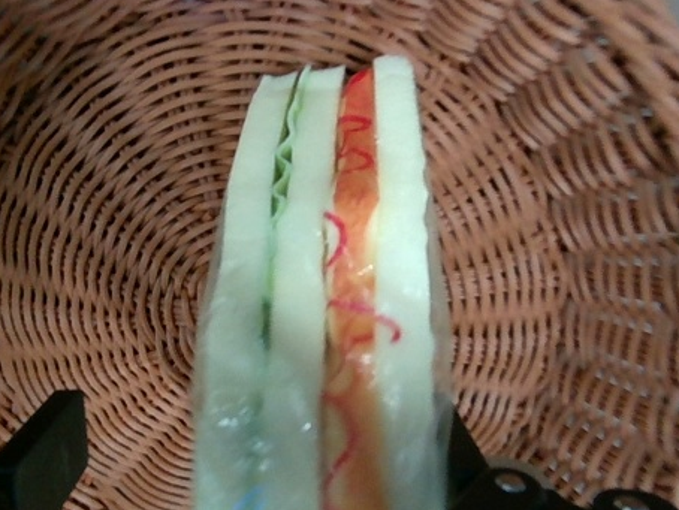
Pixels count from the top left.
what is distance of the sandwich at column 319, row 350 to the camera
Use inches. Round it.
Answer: 5 inches, roughly.
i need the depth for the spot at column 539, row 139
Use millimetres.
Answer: Approximately 183 millimetres.
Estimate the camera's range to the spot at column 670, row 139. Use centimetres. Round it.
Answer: I'd say 15 centimetres.
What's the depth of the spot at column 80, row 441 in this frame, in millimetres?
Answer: 139 millimetres.
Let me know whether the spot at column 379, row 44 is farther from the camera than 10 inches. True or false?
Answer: False
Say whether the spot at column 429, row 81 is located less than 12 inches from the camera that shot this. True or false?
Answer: True
